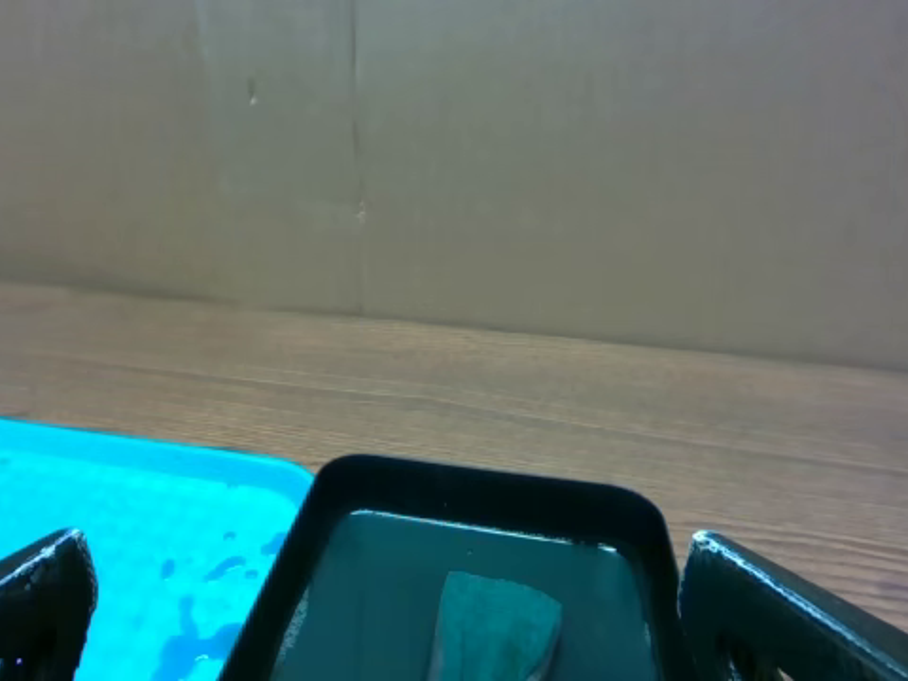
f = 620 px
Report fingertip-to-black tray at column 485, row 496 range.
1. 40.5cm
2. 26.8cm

2

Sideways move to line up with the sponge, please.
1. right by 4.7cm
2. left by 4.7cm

1

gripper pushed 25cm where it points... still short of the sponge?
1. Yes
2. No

2

